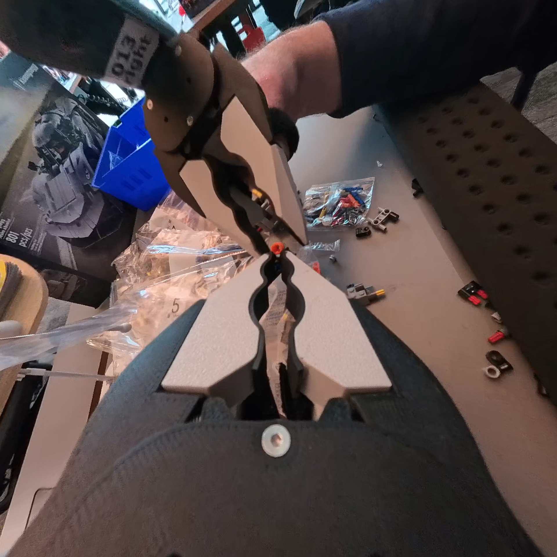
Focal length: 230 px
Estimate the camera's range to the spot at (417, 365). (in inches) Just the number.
3
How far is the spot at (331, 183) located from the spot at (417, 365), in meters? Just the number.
0.28
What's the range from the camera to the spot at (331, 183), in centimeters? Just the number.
31
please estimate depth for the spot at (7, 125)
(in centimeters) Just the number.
37
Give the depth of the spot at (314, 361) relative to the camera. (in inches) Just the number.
3
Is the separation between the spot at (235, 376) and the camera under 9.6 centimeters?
yes
